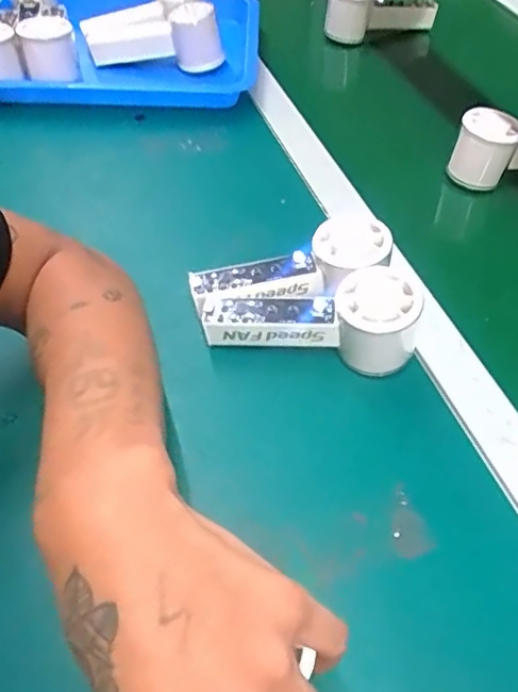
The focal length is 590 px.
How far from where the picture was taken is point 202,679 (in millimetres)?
199

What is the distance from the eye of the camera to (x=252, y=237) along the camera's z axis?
0.488 meters

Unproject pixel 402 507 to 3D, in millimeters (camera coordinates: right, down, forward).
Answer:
(89, 99, 361)

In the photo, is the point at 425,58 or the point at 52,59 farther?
the point at 425,58

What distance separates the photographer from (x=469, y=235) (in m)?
0.632

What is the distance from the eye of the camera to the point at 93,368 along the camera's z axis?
0.282 m

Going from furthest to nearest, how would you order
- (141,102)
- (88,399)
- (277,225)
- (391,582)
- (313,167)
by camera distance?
1. (141,102)
2. (313,167)
3. (277,225)
4. (391,582)
5. (88,399)

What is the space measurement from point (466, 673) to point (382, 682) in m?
0.045

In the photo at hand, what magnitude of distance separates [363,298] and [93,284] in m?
0.172

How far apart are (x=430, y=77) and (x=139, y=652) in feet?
2.855

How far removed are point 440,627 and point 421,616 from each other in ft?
0.037

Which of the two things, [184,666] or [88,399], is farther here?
[88,399]

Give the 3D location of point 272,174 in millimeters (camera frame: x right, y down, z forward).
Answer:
(14, -172, 595)

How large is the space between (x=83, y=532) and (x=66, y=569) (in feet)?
0.047

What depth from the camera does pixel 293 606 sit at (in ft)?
0.743

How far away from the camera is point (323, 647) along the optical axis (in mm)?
241

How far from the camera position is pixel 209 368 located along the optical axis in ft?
1.440

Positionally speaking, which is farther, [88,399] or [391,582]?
[391,582]

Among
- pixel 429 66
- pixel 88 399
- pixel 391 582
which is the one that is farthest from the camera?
pixel 429 66

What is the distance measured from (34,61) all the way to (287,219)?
37.5cm

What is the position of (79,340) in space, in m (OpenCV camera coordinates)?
(-0.090, -0.003, 0.303)

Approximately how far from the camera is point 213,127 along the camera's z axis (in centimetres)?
64.5

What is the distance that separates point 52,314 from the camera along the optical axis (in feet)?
1.086
